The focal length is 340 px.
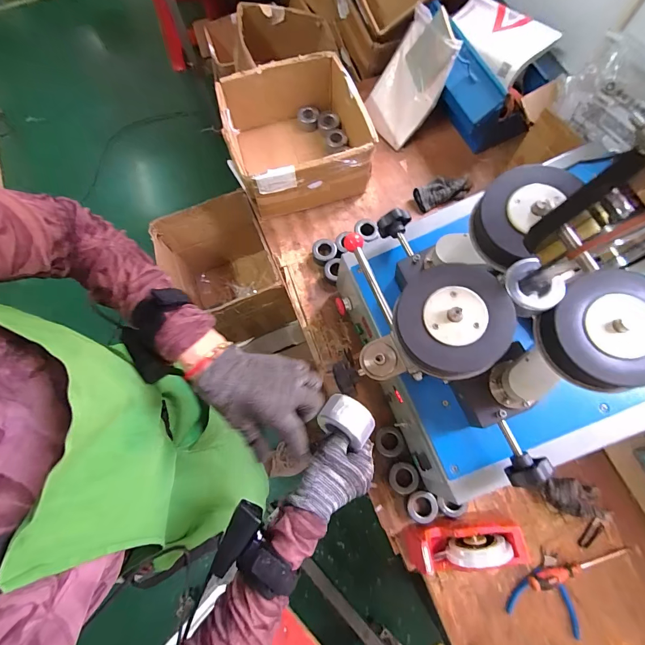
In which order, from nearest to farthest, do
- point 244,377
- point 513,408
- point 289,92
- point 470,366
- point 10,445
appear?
point 10,445
point 244,377
point 470,366
point 513,408
point 289,92

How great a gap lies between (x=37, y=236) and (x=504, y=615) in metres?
0.955

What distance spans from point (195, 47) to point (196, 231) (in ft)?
4.289

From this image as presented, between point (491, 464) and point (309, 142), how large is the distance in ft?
3.051

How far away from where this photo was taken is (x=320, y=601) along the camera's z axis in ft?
3.959

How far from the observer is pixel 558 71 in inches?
32.89

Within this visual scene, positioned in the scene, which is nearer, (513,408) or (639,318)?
(639,318)

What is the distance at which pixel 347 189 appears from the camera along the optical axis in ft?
2.957

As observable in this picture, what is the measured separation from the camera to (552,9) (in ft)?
2.695

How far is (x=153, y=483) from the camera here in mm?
336

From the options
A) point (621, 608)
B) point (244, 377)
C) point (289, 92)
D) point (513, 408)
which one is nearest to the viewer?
point (244, 377)

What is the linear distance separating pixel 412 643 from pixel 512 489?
0.828 meters

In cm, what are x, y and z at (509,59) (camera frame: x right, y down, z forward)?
(43.7, -61.4, 79.1)

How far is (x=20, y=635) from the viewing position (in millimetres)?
201

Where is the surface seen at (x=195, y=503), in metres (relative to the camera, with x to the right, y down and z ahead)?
(-0.175, 0.249, 0.469)

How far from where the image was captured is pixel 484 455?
557mm

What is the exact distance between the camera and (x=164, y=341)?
1.117 ft

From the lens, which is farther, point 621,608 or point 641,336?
point 621,608

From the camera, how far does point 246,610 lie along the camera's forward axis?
323 millimetres

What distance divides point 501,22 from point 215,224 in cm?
90.8

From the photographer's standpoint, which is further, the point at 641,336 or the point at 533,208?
the point at 533,208

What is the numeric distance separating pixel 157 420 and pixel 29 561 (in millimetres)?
180

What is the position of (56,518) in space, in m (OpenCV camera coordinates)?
(-0.182, 0.134, 0.233)
